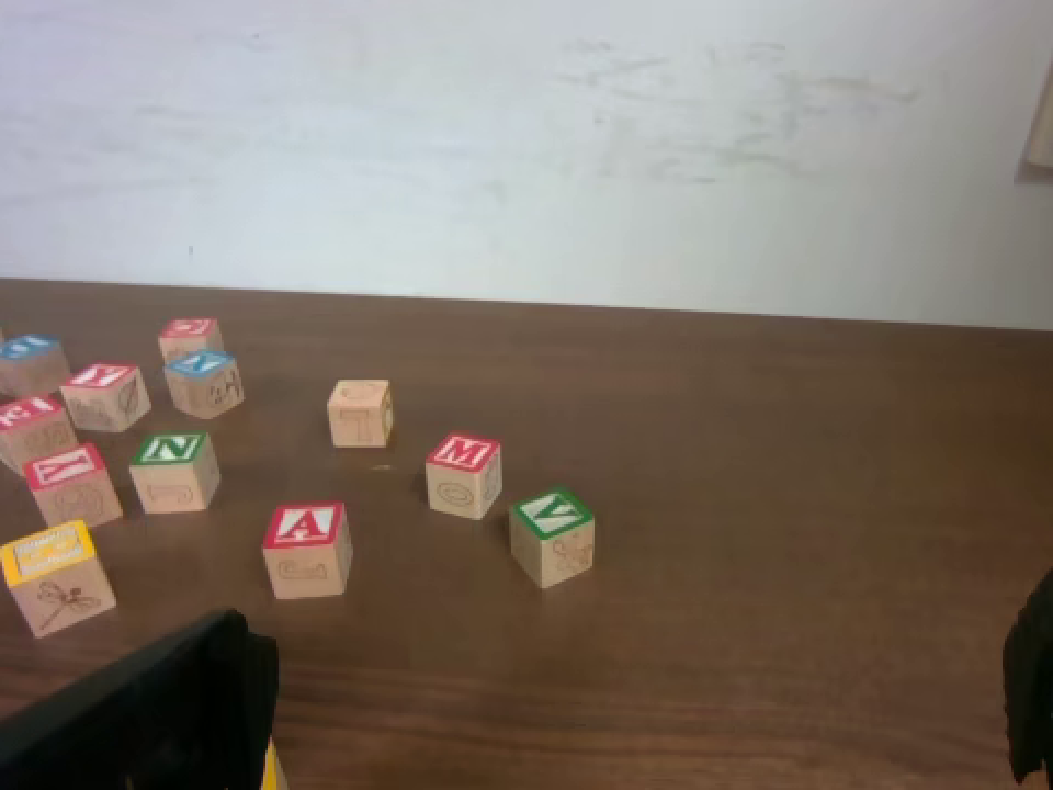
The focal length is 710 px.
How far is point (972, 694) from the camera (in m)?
0.29
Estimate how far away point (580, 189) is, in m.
0.57
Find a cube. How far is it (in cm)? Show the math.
Location: (55, 580)
Opposite edges: (38, 534), (74, 624)
Apparent span = √((74 − 38)² + (624 − 534)²) = 97 px
Physical span ≈ 4.1 cm
Depth = focal length × physical span ÷ apparent span = 710 × 4.1 ÷ 97 = 30.0 cm
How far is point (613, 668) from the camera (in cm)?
29.7
